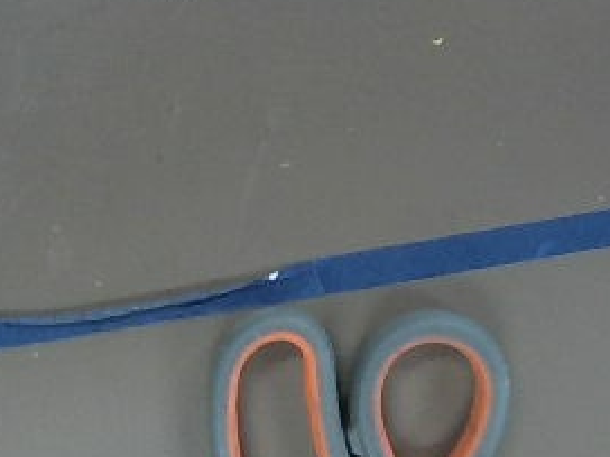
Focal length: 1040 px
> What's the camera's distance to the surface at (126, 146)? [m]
Roughly 0.259 m
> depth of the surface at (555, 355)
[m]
Roughly 0.279 m
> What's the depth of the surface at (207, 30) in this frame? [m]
Roughly 0.258 m
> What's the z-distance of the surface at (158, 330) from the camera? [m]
Roughly 0.265 m
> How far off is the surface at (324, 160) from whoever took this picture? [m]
Roughly 0.266 m
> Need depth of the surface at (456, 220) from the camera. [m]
Roughly 0.272 m
